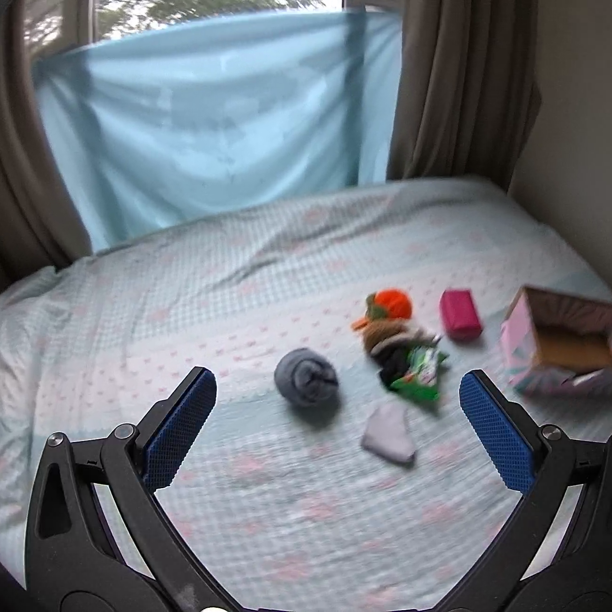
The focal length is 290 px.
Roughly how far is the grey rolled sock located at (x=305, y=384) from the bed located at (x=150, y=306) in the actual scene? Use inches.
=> Somewhere around 16.2in.
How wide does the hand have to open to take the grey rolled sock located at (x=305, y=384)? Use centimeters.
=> About 8.7cm.
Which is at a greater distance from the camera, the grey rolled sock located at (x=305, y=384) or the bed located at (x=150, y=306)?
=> The bed is the more distant one.
